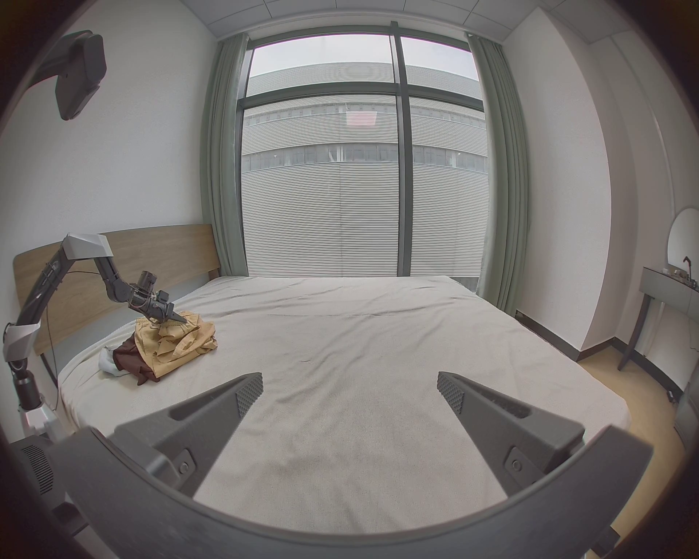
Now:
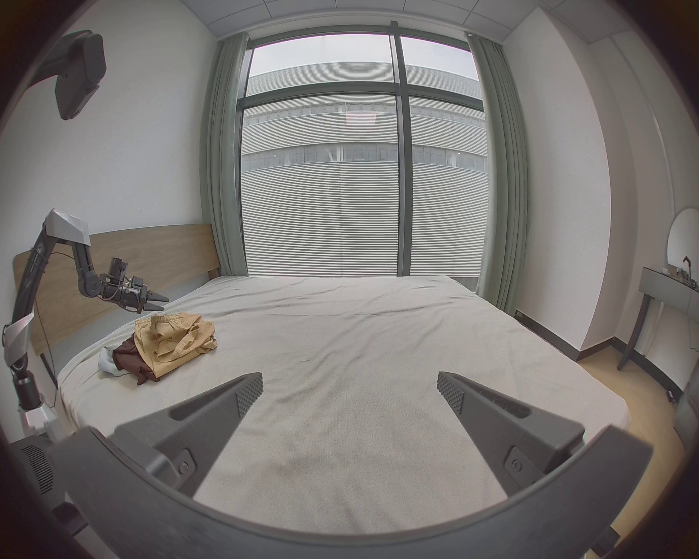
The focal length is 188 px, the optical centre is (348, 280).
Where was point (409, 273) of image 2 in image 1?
[409, 273]
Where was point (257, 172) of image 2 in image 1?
[258, 172]
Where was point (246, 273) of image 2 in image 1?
[246, 273]
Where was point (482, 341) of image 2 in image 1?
[483, 341]
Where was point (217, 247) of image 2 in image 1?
[218, 247]
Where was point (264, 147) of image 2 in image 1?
[264, 147]
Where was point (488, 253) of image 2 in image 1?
[488, 253]
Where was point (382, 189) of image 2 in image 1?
[382, 188]
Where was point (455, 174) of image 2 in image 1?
[455, 173]
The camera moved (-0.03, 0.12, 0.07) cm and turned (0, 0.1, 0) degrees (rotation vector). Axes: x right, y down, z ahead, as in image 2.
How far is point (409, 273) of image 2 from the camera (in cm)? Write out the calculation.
In image 1: (409, 273)
Lens distortion: small
With the camera's turn undone = (409, 273) rotated by (0, -0.1, 0) degrees = (409, 273)
Shift in x = 409 − 409 = 0 px, too small to triangulate
Depth by eye ≈ 149.1 cm
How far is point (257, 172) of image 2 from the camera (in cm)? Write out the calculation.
In image 1: (258, 172)
Lens distortion: too large to triangulate
Depth by eye ≈ 141.7 cm
